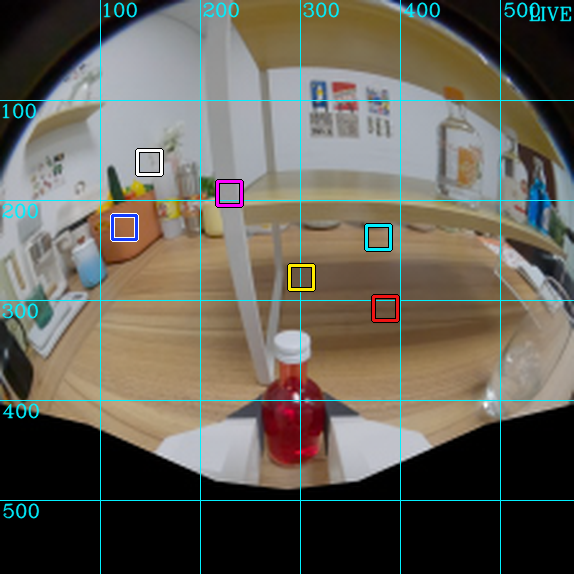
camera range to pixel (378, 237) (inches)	19
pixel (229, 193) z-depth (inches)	4
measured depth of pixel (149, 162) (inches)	36
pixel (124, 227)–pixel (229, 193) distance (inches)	19
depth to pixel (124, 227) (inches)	16
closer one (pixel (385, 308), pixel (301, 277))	pixel (385, 308)
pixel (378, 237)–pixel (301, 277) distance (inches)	10
